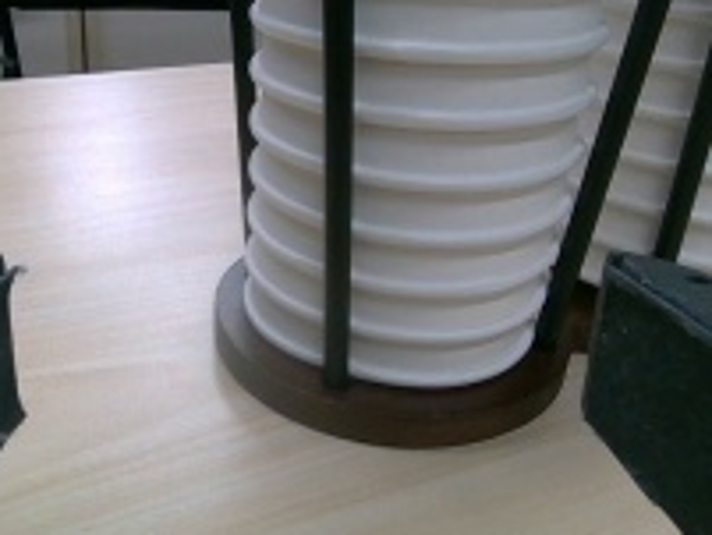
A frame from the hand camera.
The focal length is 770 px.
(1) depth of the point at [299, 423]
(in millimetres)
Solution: 207 millimetres
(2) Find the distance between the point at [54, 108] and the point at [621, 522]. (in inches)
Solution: 14.6 inches
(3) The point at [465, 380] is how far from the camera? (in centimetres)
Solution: 20.9 centimetres
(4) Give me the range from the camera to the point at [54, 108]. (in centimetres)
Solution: 43.1 centimetres
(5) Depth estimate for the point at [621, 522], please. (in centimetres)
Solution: 19.1 centimetres
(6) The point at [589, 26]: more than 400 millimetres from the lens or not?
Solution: no
